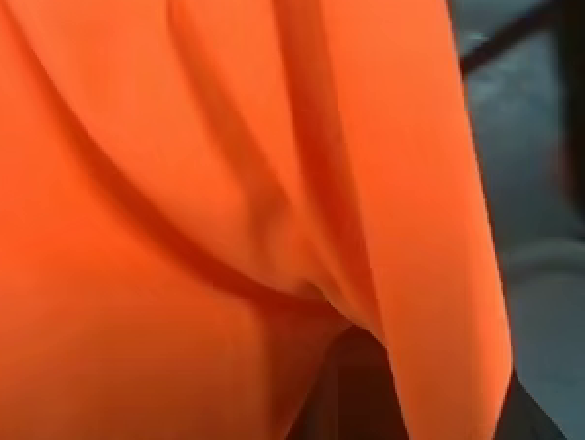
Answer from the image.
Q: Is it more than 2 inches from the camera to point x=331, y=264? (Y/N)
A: Y
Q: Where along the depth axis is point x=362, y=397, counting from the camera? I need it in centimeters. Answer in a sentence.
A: Point x=362, y=397 lies at roughly 6.8 centimeters from the camera.
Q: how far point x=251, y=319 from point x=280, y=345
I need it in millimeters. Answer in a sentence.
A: As the crow flies, point x=251, y=319 to point x=280, y=345 is 5 millimeters.
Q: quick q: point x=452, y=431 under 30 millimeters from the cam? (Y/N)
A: N
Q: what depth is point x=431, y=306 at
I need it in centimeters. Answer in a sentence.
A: The camera is separated from point x=431, y=306 by 6.6 centimeters.
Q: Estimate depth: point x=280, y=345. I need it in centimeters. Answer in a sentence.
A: Seen from the camera, point x=280, y=345 lies at a depth of 9.8 centimeters.
